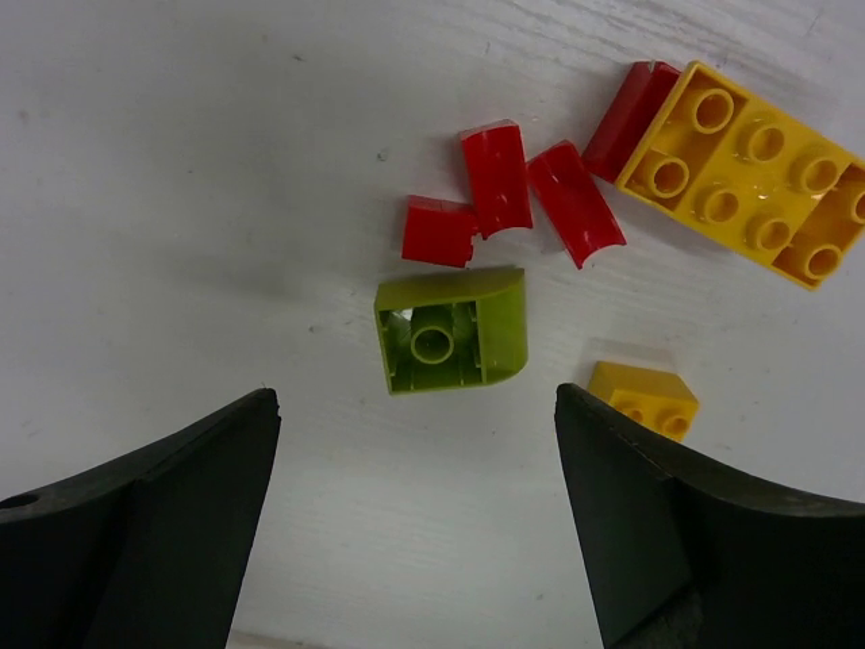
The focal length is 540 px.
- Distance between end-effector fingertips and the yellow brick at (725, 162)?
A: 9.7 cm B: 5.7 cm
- A
